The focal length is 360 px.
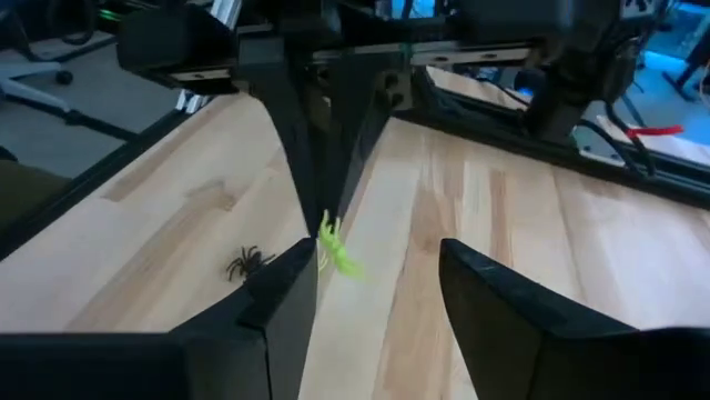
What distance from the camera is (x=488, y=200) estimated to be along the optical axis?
34.0cm

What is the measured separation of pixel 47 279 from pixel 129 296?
1.87 inches

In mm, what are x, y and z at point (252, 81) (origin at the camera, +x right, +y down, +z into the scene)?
(-42, -48, 149)

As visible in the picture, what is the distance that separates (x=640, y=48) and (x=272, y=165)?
346mm

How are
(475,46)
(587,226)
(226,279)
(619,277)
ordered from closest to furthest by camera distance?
1. (475,46)
2. (226,279)
3. (619,277)
4. (587,226)

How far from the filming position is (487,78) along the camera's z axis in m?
0.534

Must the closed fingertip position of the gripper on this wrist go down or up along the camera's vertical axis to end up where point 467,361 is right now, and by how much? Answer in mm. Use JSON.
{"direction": "down", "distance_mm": 22}

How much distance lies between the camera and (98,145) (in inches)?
57.90

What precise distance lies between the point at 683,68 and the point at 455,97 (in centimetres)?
470.8

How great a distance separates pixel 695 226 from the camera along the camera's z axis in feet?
1.210

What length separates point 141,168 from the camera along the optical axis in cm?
28.7

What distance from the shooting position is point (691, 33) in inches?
146.45

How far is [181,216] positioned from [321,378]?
5.93 inches

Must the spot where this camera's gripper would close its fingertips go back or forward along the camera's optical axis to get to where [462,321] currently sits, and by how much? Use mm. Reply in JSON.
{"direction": "back", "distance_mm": 18}

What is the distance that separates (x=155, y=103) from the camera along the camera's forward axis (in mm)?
1765

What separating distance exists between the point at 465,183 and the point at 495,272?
283 mm

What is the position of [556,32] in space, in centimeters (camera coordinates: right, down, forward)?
(6.9, -5.6, 12.0)

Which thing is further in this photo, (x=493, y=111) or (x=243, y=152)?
(x=493, y=111)

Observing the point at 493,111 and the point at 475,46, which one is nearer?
the point at 475,46

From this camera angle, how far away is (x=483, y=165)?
382 millimetres

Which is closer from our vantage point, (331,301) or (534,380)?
(534,380)

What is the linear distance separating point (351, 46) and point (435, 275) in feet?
0.569

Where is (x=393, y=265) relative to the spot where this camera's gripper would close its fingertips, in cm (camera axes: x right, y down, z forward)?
(1.9, 3.0, 15.3)

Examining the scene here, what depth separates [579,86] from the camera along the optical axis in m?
0.353

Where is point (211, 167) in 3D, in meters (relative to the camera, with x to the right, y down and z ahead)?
(-0.119, -0.026, 0.304)

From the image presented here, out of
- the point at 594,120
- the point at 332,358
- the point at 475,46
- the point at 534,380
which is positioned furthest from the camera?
the point at 594,120

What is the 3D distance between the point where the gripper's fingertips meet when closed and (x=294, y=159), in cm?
6.9
